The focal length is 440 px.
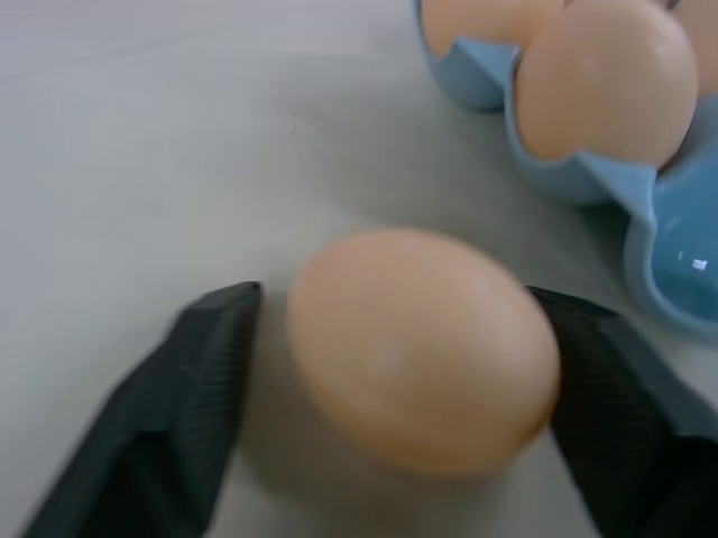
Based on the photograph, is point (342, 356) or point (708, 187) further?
point (708, 187)

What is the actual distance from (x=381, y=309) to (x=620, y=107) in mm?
68

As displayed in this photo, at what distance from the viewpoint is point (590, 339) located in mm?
71

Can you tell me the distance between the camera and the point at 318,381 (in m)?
0.072

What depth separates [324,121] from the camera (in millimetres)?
138

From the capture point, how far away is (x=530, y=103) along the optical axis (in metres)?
0.096

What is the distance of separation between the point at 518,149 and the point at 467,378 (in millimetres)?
62

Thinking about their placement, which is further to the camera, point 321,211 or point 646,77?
point 321,211

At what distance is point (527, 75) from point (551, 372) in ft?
0.211

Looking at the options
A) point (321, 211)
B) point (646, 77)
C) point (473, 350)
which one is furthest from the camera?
point (321, 211)

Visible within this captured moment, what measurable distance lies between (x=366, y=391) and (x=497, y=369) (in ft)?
0.065

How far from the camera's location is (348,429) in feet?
0.230

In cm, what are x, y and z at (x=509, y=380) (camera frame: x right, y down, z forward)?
(2.2, 1.6, 6.5)

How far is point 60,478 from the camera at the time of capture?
60 millimetres

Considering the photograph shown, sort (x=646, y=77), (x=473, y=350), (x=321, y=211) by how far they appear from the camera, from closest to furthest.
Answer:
(x=473, y=350) → (x=646, y=77) → (x=321, y=211)

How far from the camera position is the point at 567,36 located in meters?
0.091

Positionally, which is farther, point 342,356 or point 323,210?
point 323,210

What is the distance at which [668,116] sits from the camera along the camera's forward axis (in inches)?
3.53

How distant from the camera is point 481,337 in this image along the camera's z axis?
0.066 metres

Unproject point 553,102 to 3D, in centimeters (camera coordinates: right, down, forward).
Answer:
(4.1, -3.6, 9.3)

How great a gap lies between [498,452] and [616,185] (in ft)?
0.191

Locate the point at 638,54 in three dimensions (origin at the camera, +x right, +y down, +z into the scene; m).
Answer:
(0.056, -0.044, 0.087)
